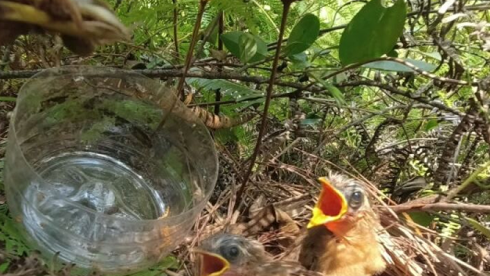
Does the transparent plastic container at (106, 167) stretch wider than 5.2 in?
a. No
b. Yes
a. No
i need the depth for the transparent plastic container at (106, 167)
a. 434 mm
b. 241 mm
b. 241 mm
